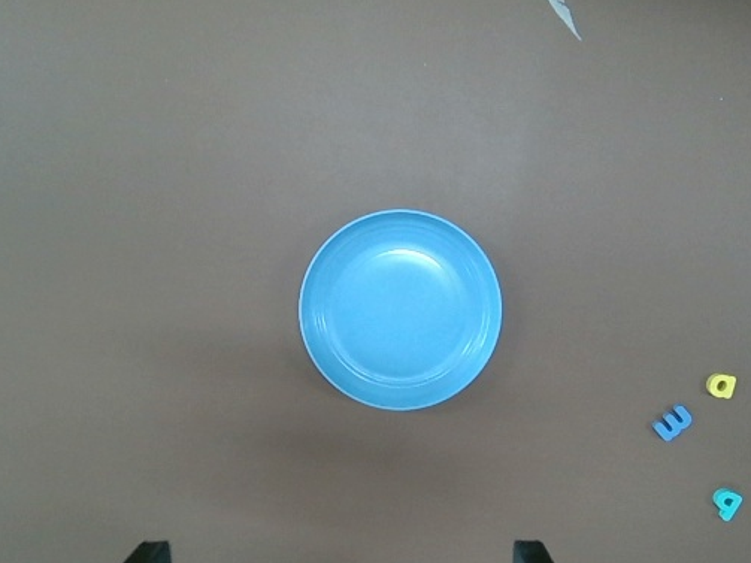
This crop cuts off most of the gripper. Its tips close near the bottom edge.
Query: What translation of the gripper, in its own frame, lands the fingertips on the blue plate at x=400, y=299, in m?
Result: Move 0.029 m to the right, 0.061 m up and 0.423 m forward.
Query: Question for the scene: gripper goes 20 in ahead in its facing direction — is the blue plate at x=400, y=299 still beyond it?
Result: no
